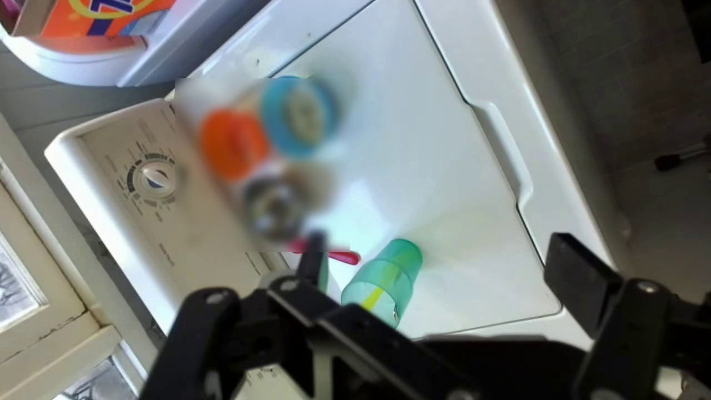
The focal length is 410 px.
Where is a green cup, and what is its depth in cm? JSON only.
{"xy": [379, 289], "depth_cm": 51.7}
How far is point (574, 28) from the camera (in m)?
1.172
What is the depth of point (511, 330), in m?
0.622
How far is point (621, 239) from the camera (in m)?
0.644
